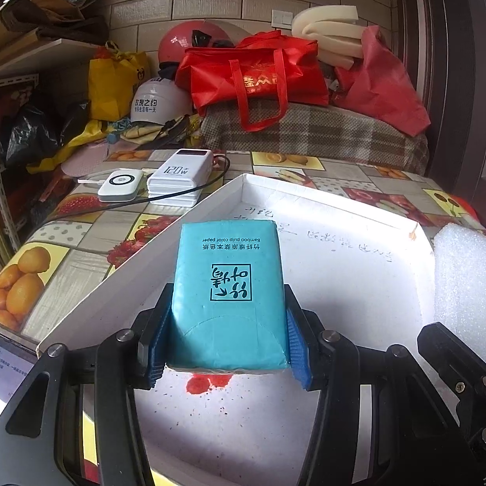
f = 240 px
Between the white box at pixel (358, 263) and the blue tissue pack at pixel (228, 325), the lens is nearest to the blue tissue pack.
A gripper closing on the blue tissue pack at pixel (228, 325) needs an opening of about 47 mm.
